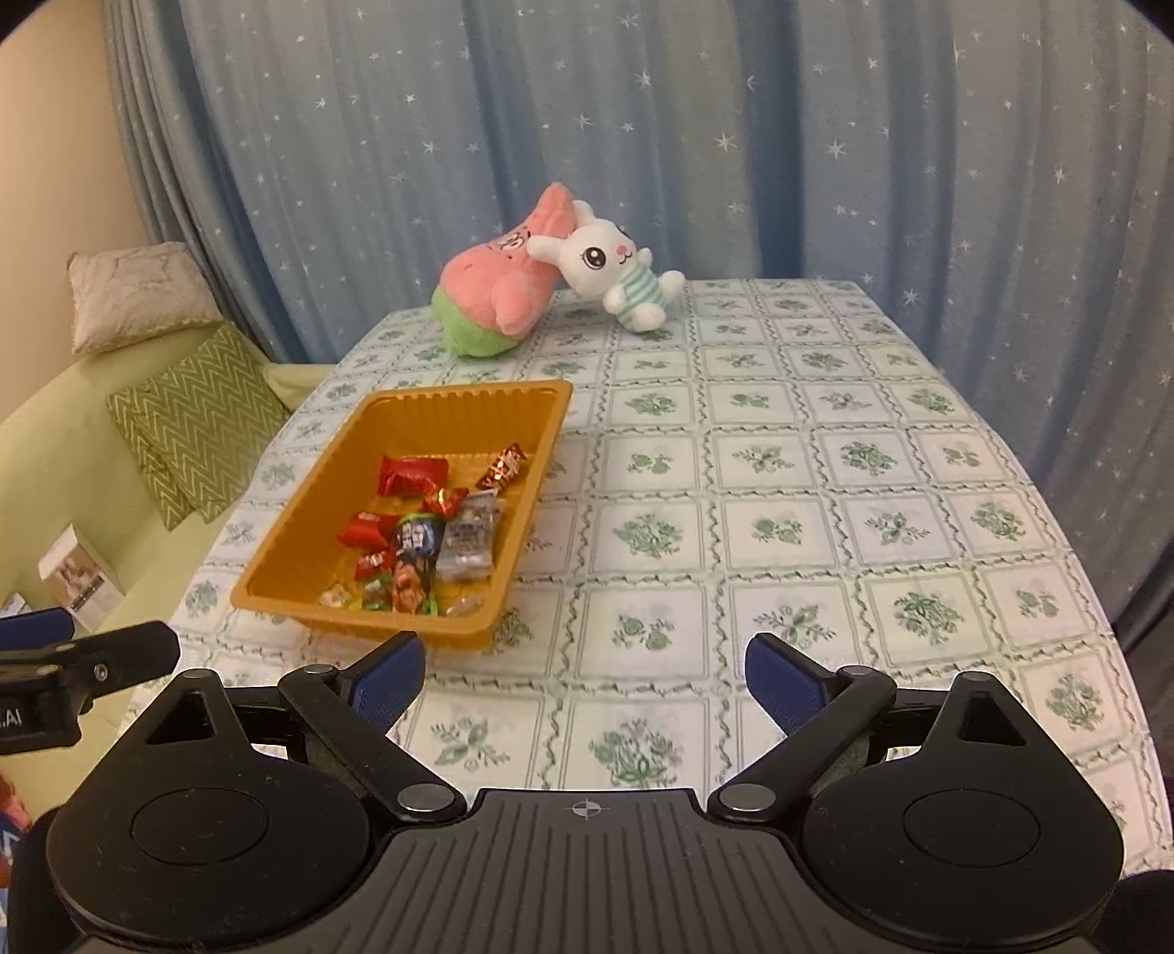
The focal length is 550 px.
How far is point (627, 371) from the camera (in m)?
0.587
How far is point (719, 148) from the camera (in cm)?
64.7
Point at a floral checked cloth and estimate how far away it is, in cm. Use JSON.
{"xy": [764, 461], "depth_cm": 45.3}
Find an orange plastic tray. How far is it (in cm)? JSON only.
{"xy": [467, 425], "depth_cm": 50.1}
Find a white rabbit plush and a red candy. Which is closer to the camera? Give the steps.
White rabbit plush: at (601, 263), depth ≈ 59.7 cm
Red candy: at (401, 475), depth ≈ 45.8 cm
Comparison: 45.8 < 59.7
Closer: red candy
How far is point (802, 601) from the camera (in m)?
0.345
